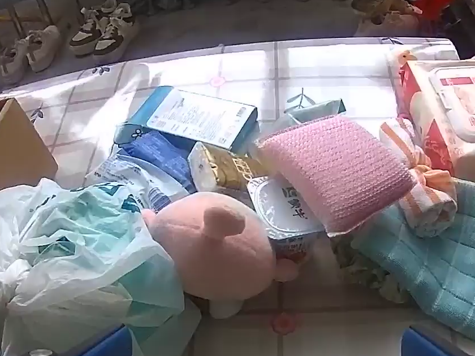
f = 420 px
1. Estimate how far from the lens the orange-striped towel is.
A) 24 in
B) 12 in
B)
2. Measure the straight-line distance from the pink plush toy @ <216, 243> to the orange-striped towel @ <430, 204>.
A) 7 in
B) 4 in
A)
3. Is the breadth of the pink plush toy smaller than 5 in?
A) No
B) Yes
B)
